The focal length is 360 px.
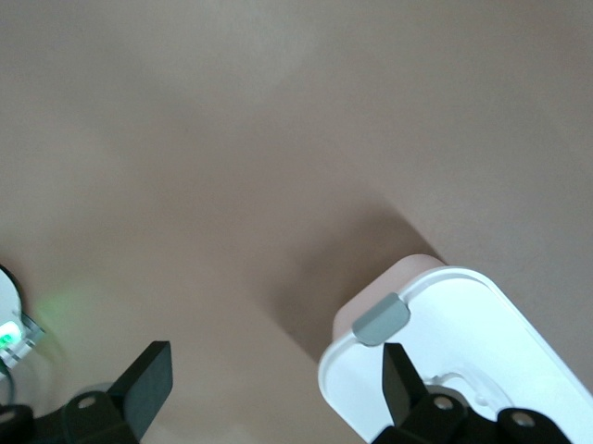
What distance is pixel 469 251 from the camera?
20.98 inches

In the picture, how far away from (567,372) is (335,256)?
312 millimetres

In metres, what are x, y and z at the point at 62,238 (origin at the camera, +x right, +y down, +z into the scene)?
(-0.368, 0.019, 0.554)

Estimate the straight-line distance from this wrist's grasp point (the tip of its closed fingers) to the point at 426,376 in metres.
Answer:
0.314

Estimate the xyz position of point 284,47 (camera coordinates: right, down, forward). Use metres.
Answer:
(-0.019, -0.239, 0.478)

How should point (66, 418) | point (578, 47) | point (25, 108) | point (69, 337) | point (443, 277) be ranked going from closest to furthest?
1. point (66, 418)
2. point (443, 277)
3. point (578, 47)
4. point (25, 108)
5. point (69, 337)

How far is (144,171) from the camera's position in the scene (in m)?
0.524

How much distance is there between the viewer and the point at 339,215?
0.528 meters

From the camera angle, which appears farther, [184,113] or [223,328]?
[223,328]

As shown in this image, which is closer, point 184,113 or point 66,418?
point 66,418

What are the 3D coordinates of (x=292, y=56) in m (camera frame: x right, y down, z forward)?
(-0.010, -0.228, 0.480)

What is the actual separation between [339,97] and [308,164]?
10.0 cm

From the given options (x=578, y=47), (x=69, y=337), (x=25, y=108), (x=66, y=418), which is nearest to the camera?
(x=66, y=418)

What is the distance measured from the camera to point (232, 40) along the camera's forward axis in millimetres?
479

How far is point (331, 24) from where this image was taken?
18.49 inches

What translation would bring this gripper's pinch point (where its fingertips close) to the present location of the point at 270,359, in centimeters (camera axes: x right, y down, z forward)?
(-3.8, 15.7, 42.5)

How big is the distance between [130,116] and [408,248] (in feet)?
1.463

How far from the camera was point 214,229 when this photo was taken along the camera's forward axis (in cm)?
54.1

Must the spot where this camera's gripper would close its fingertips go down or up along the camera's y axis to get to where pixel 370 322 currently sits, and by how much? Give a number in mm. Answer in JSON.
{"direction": "down", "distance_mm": 44}

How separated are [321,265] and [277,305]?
96mm

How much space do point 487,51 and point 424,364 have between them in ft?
1.341

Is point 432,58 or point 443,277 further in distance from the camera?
point 432,58

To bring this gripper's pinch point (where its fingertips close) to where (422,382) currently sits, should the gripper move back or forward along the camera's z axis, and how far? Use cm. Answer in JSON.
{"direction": "back", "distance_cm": 4.6}

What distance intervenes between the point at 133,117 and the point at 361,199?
1.133ft

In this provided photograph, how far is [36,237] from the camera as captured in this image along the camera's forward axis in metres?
0.555

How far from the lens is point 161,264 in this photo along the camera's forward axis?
557 mm

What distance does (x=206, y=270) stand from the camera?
0.557 metres
